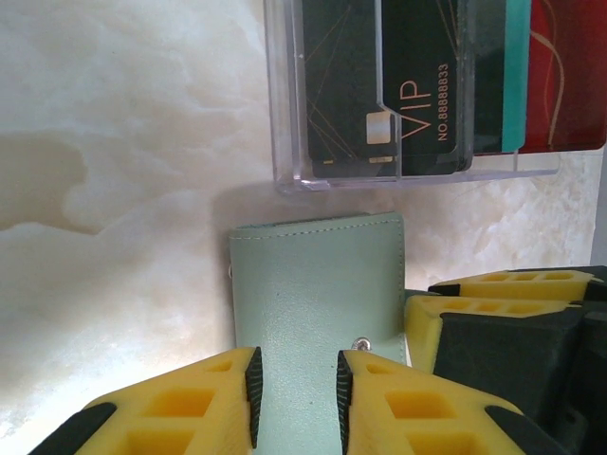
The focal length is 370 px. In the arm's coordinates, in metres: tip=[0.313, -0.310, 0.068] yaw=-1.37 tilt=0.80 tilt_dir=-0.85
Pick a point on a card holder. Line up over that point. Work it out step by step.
Card holder: pixel (317, 283)
Where the gripper would land: (200, 316)
Offset right in the picture ≈ 0.034 m
Offset up in the picture ≈ 0.011 m
Picture right, in the arm's axes = (cos(yaw), sin(yaw)) = (cos(-1.37), sin(-1.37)) = (0.199, -0.980)
Picture up, in the arm's axes = (-sin(yaw), cos(yaw)) = (0.980, 0.199)
Move = offset right × picture right + offset up × picture up = 0.034 × (0.199, -0.980) + 0.011 × (0.980, 0.199) = (0.018, -0.031) m
Goal = tip + move = (0.313, -0.310) + (0.018, -0.031) = (0.331, -0.341) m
Length of the move = √(0.018² + (-0.031)²) = 0.036 m
Lined up to begin with (within 0.02 m)? 0.036 ≥ 0.02, so no
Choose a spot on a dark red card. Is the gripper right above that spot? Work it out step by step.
Dark red card: pixel (567, 52)
Where the gripper would land: (200, 316)
Offset right in the picture ≈ 0.134 m
Offset up in the picture ≈ 0.104 m
Picture right, in the arm's axes = (cos(yaw), sin(yaw)) = (cos(-1.37), sin(-1.37)) = (0.199, -0.980)
Picture up, in the arm's axes = (-sin(yaw), cos(yaw)) = (0.980, 0.199)
Move = offset right × picture right + offset up × picture up = 0.134 × (0.199, -0.980) + 0.104 × (0.980, 0.199) = (0.129, -0.111) m
Goal = tip + move = (0.313, -0.310) + (0.129, -0.111) = (0.442, -0.421) m
Length of the move = √(0.129² + (-0.111)²) = 0.170 m
Lined up (within 0.02 m)? 0.170 ≥ 0.02, so no
